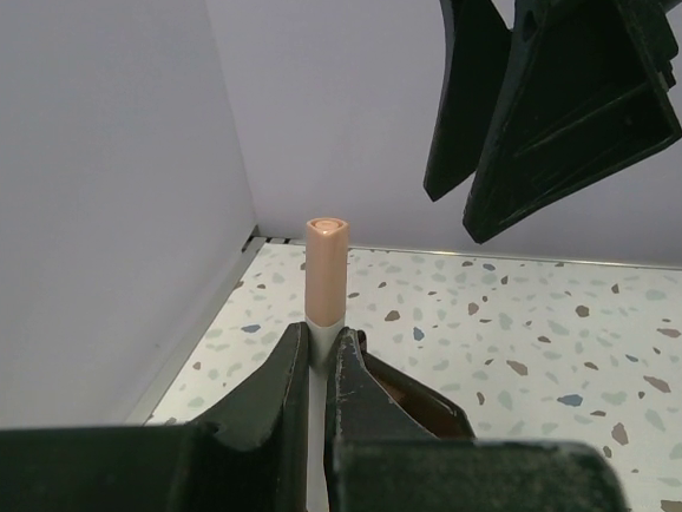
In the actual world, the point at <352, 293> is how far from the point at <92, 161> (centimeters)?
30.1
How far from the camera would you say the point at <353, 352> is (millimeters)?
119
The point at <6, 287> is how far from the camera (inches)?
12.9
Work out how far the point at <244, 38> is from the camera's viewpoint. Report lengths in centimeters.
56.3
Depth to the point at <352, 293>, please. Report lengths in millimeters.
549
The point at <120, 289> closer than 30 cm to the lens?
no
